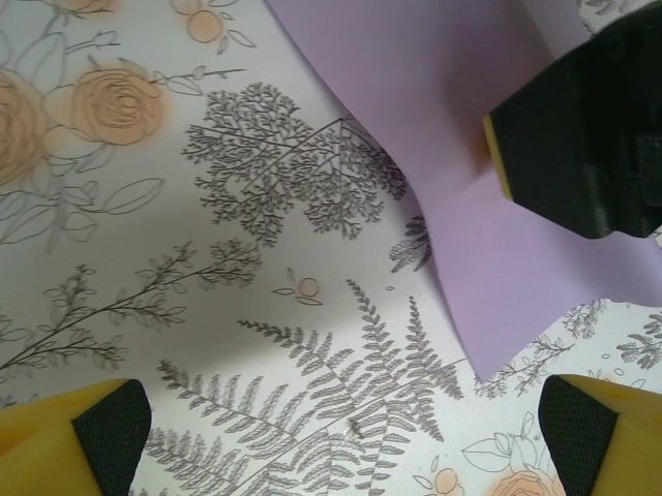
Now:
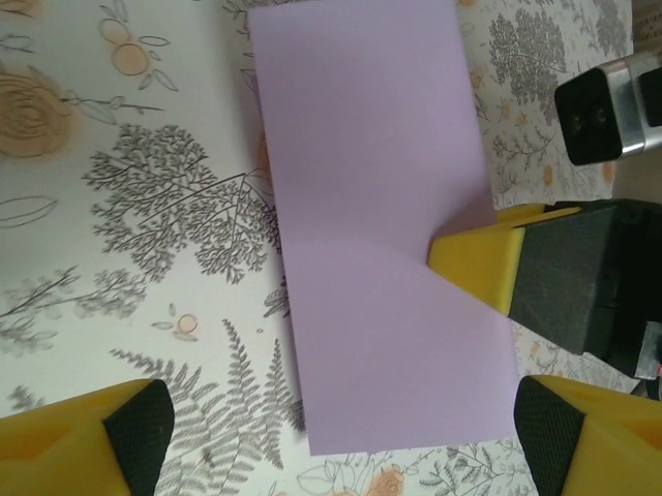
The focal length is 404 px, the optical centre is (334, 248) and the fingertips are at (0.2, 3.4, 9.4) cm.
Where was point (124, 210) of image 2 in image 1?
[225, 178]
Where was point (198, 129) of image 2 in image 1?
[282, 82]
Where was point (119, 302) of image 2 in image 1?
[237, 271]
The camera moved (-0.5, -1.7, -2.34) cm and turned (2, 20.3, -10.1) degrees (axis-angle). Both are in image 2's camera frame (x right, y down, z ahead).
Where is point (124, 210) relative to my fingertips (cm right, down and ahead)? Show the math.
Same point in image 1: (225, 178)
Lens distortion: small
Corrected for the turn = (225, 178) rotated by (-2, -20.3, 10.1) degrees = (66, 146)
Shift in y = 146 − 210 = -64 px
Pixels from centre = 146 − 248 = -102 px
Depth = (focal length × move down − pixels from centre × move ahead) / shift = (404 × (-1.7) − (-102) × (-2.34)) / (-64) = (-686.8 − 238.68) / (-64) = -925.48 / (-64) = 14.5 cm
Right of the camera = (x − centre x) × depth / focal length = (124 − 334) × 14.5 / 404 = -7.5 cm
Down from the camera = (y − centre y) × depth / focal length = (210 − 248) × 14.5 / 404 = -1.4 cm
Offset = (right, down, depth) − fingertips = (-7.5, -1.4, 14.5) − (0.2, 3.4, 9.4) = (-7.7, -4.8, 5.1) cm
Between the fingers? no
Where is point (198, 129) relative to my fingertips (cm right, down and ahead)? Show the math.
Same point in image 1: (282, 82)
Lens distortion: small
Corrected for the turn = (282, 82) rotated by (-2, -20.3, 10.1) degrees = (159, 62)
Shift in y = 62 − 129 = -67 px
Pixels from centre = 62 − 248 = -186 px
Depth = (focal length × move down − pixels from centre × move ahead) / shift = (404 × (-1.7) − (-186) × (-2.34)) / (-67) = (-686.8 − 435.24) / (-67) = -1122.04 / (-67) = 16.7 cm
Right of the camera = (x − centre x) × depth / focal length = (198 − 334) × 16.7 / 404 = -5.6 cm
Down from the camera = (y − centre y) × depth / focal length = (129 − 248) × 16.7 / 404 = -4.9 cm
Offset = (right, down, depth) − fingertips = (-5.6, -4.9, 16.7) − (0.2, 3.4, 9.4) = (-5.8, -8.3, 7.3) cm
Between the fingers? no
